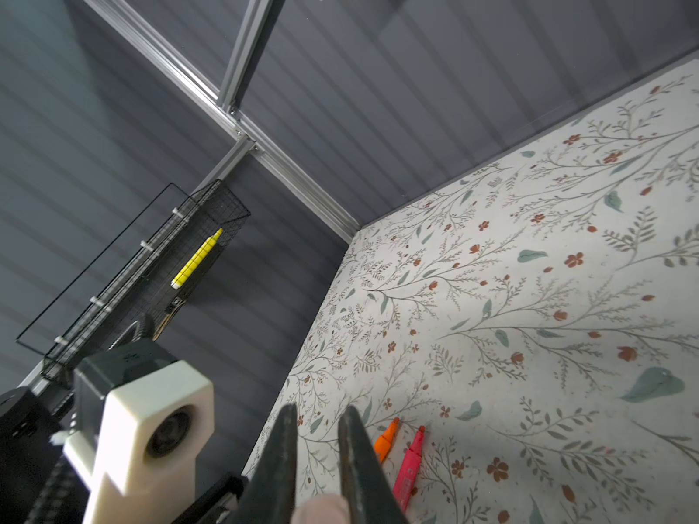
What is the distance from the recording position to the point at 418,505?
0.930ft

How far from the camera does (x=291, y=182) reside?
0.79m

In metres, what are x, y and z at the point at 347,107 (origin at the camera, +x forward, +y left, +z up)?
(0.601, 0.007, 0.299)

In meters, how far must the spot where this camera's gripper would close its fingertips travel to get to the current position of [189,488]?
0.10

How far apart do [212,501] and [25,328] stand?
20.95 inches

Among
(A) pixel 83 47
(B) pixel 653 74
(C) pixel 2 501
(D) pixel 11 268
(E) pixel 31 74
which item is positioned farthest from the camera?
(A) pixel 83 47

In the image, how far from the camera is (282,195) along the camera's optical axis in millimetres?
777

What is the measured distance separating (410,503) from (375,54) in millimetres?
591

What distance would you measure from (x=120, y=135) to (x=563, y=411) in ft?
2.67

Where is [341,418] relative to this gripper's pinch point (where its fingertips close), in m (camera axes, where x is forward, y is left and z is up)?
(-0.012, -0.008, 0.008)

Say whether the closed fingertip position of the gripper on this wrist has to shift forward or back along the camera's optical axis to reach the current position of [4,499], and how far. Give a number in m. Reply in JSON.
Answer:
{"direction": "forward", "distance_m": 0.027}

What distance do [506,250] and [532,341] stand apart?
4.91 inches

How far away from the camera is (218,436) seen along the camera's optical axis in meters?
0.57

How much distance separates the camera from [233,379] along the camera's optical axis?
0.61 m

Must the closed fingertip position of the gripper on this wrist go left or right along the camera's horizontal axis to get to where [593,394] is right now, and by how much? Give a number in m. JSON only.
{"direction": "right", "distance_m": 0.192}

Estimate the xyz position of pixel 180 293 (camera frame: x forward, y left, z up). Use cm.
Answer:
(44.6, 27.2, -4.7)

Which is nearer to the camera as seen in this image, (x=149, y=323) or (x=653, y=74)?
(x=149, y=323)

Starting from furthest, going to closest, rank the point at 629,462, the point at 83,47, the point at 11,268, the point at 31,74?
1. the point at 83,47
2. the point at 31,74
3. the point at 11,268
4. the point at 629,462

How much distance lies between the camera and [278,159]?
0.77m

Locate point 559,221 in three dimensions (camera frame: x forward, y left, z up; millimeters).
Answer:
(356, -234, 43)

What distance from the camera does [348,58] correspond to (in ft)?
1.73

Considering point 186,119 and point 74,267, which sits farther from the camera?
point 186,119

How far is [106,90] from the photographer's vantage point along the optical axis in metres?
0.57

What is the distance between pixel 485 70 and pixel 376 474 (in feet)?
1.82

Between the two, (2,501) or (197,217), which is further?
(197,217)

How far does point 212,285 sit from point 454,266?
48.7 centimetres

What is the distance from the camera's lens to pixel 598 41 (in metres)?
0.41
